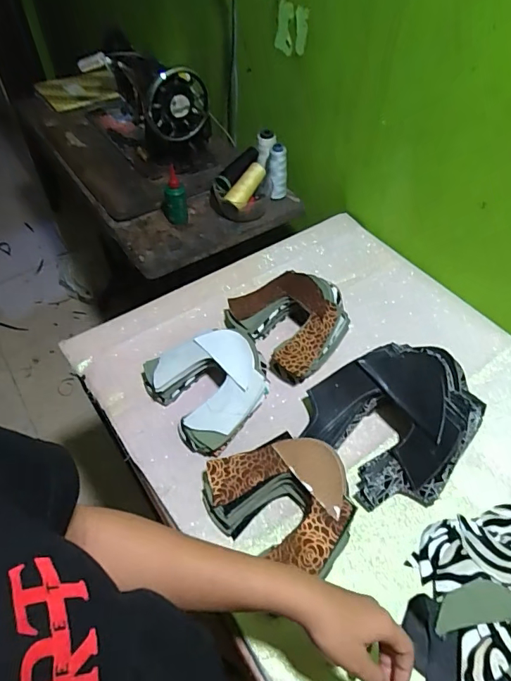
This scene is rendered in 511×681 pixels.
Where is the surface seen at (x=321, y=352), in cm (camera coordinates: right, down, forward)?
(9.7, 1.8, 66.7)

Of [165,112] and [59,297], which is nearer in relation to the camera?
[165,112]

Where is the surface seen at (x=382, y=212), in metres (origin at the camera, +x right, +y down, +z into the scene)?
(0.265, -0.268, 0.945)

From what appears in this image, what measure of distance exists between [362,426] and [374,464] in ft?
0.218

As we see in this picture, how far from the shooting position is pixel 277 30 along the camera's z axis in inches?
31.23

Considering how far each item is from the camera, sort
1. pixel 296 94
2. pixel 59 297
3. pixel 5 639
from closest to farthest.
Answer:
1. pixel 5 639
2. pixel 296 94
3. pixel 59 297

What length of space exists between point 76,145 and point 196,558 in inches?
38.78

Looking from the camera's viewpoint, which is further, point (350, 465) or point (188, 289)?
point (188, 289)

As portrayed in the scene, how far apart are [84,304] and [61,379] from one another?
1.141ft

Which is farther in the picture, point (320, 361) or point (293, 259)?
point (293, 259)

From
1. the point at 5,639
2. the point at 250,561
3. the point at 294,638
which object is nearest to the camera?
the point at 5,639

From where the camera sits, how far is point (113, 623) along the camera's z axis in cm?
20.3

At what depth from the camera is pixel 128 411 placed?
2.136 feet

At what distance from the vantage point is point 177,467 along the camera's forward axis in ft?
2.001

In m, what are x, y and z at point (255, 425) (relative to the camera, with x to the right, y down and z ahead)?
(-0.001, 0.123, 0.652)

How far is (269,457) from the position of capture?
1.850 ft

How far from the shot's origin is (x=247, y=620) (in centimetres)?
48.7

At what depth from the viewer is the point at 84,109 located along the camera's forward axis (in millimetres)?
1126

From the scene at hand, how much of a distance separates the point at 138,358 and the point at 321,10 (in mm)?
635

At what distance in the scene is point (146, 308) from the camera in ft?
2.576

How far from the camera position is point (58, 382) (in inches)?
61.31

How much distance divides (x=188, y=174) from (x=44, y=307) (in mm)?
1048

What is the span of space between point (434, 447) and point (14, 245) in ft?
6.437
